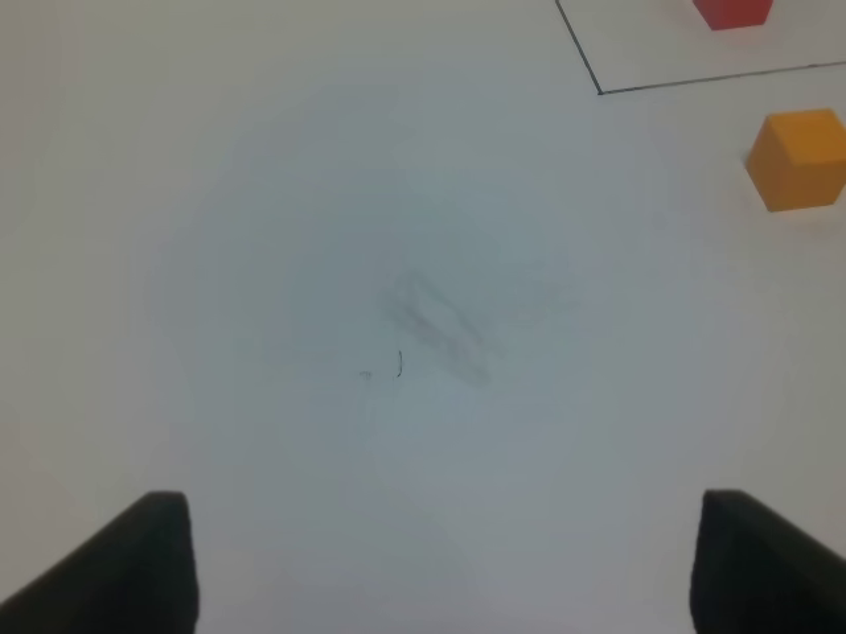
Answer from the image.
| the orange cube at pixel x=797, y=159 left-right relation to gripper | right |
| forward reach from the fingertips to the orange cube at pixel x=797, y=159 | 34 cm |
